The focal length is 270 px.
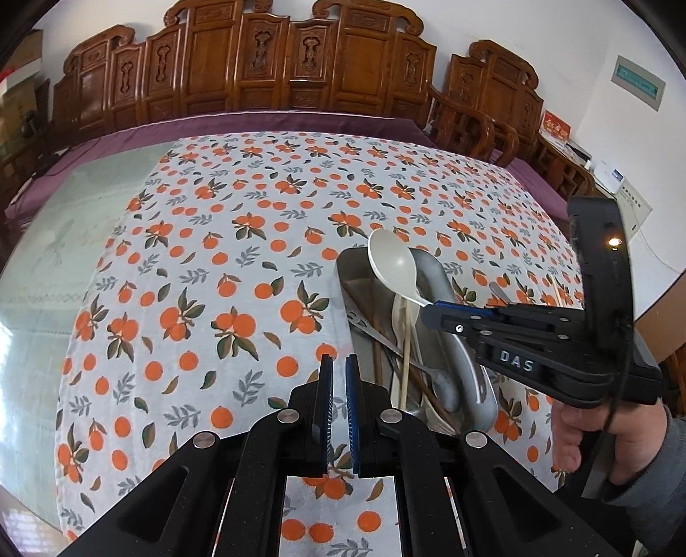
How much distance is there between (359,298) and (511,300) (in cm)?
24.3

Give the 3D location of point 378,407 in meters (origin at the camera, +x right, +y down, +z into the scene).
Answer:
(0.012, 0.044, 0.086)

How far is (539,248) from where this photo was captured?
0.480 meters

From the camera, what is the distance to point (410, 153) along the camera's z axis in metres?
0.625

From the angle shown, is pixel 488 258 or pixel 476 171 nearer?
pixel 488 258

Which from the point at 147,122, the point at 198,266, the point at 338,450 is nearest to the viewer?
the point at 338,450

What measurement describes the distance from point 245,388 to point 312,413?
0.573 feet

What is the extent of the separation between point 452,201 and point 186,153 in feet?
1.896

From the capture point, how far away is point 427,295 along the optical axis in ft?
1.025

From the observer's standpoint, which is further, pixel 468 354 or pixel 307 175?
pixel 307 175

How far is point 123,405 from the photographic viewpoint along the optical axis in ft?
0.598

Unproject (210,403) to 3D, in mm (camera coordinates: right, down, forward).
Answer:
(-122, 113, 210)

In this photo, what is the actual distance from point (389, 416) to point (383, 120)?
130.4 cm

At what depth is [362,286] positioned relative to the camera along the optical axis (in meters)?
0.321

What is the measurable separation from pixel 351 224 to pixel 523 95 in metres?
1.633

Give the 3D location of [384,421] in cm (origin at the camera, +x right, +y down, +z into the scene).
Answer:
(1.3, 4.4, 7.6)

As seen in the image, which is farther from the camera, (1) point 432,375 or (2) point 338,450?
(1) point 432,375

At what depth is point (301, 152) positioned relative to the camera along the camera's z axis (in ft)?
1.745

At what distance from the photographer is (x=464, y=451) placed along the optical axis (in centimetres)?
5.9

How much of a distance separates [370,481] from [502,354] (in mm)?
166

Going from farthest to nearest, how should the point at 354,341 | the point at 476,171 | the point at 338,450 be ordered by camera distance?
the point at 476,171 > the point at 354,341 > the point at 338,450

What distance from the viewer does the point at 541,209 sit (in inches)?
24.72

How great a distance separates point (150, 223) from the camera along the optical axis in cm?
34.1
